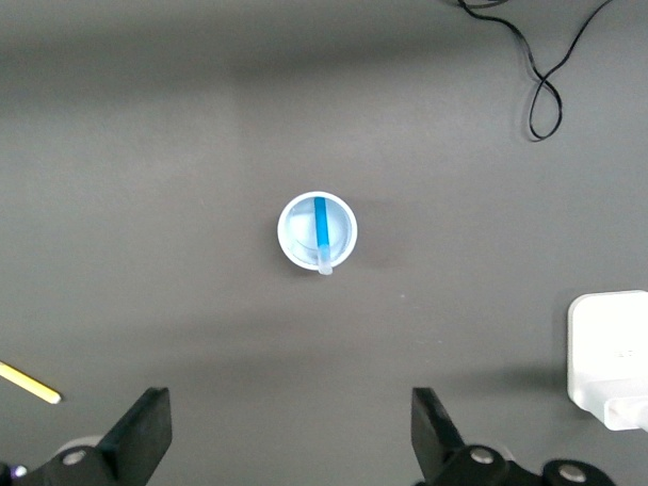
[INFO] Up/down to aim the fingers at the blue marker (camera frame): Up.
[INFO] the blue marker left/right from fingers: 3.3cm to the right.
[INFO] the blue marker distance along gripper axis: 37.9cm.
